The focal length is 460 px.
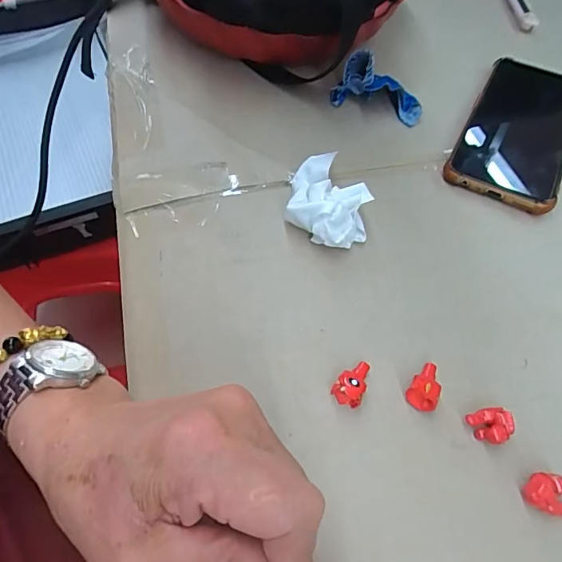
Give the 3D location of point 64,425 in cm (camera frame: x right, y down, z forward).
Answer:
(-8.8, 5.8, 18.5)

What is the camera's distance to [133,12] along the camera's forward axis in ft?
1.391

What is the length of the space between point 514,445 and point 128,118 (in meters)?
0.344

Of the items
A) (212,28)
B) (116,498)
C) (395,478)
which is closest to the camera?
(116,498)

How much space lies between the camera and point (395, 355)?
0.869 ft

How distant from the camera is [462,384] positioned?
260mm

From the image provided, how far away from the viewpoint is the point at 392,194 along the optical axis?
1.081 feet

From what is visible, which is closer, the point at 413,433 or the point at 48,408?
the point at 48,408

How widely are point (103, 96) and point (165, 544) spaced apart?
0.619m

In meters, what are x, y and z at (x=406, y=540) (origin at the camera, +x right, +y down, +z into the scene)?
(0.061, 0.126, 0.221)

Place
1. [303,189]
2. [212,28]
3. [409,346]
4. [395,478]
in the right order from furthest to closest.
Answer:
[212,28] > [303,189] > [409,346] > [395,478]

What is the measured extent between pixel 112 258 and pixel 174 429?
0.506m

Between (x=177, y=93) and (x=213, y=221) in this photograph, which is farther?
(x=177, y=93)

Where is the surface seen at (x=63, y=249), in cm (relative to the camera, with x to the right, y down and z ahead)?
(-28.0, -4.1, 58.8)

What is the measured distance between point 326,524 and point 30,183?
0.872 m

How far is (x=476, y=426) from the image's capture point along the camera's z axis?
0.244 meters

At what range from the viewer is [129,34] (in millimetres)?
404

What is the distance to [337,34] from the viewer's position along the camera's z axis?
33.4 cm

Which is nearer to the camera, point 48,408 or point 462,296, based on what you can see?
point 48,408

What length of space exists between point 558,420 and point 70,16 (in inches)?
33.07

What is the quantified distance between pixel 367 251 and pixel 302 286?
2.08 inches

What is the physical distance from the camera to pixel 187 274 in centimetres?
28.9

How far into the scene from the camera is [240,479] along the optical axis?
0.476ft
